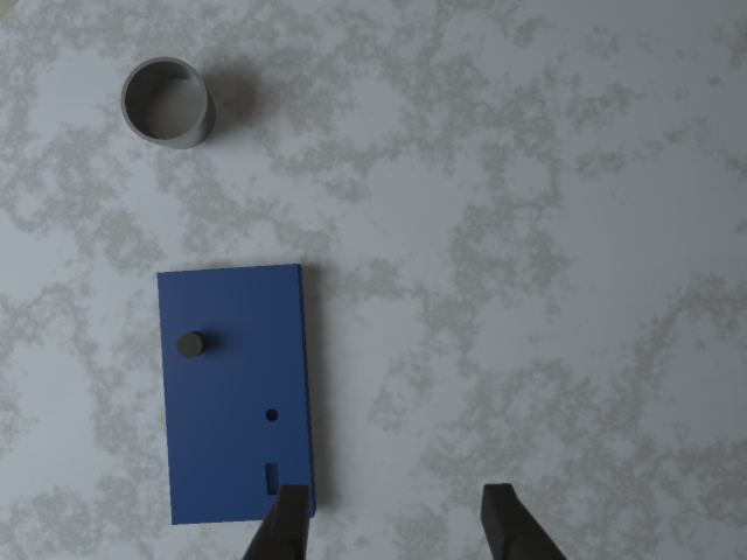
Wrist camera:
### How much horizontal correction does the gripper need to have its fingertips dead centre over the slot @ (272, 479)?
0.07 metres

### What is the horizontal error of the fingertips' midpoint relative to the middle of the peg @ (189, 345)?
0.11 metres

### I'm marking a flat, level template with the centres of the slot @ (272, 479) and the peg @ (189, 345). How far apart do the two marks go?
0.08 metres

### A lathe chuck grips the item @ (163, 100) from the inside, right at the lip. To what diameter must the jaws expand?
0.04 metres

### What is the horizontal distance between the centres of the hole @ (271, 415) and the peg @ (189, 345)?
0.05 metres

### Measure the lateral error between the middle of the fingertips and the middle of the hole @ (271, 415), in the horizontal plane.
0.06 metres

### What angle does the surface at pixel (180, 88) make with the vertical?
90 degrees

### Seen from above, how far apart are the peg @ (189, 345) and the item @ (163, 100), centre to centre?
0.12 metres

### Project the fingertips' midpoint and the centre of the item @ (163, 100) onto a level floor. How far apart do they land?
0.19 metres

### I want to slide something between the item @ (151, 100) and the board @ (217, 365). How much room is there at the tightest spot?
0.06 metres

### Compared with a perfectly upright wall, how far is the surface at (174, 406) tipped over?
90 degrees

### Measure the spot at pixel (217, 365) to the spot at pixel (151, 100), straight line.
0.14 metres

